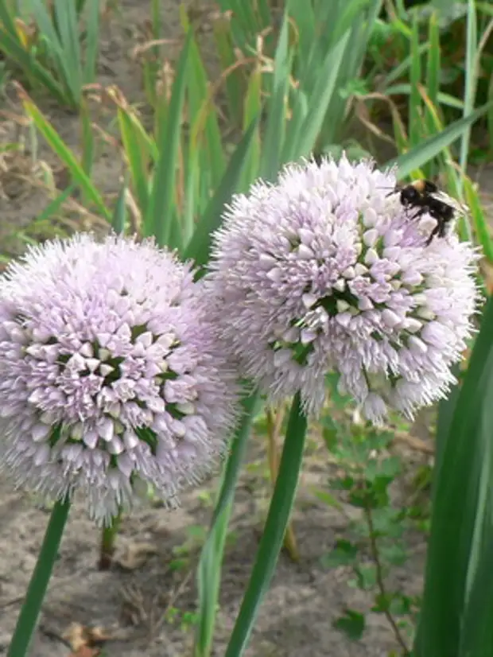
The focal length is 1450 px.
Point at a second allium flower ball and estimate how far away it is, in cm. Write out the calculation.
Location: (343, 289)
Opposite edges: (226, 215), (457, 360)
Apparent span = sqrt((457 - 226)^2 + (360 - 215)^2) = 273 px
True span ≈ 6.6 cm
Distance = focal length * true span / apparent span = 1450 * 6.6 / 273 = 35.1 cm
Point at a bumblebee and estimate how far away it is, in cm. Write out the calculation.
Location: (431, 204)
Opposite edges: (397, 186), (454, 219)
Apparent span = sqrt((454 - 397)^2 + (219 - 186)^2) = 66 px
True span ≈ 1.6 cm
Distance = focal length * true span / apparent span = 1450 * 1.6 / 66 = 35.2 cm
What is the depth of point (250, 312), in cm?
35.0
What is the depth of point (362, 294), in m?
0.34
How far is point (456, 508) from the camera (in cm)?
39.9
